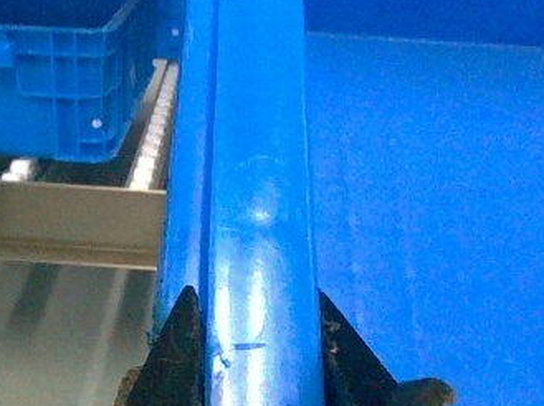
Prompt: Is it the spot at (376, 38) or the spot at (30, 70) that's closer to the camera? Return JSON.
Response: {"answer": "spot at (376, 38)"}

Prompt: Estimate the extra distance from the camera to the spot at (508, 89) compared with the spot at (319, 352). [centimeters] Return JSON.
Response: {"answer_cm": 23}

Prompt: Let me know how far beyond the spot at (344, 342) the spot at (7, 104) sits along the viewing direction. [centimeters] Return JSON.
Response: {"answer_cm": 67}

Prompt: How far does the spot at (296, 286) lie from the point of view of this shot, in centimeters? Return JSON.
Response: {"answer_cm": 9}

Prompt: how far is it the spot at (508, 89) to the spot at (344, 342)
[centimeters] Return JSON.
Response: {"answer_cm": 27}

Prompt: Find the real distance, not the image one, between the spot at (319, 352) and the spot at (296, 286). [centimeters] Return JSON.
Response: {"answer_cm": 1}

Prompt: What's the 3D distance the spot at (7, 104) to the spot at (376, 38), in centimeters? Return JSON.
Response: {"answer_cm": 56}

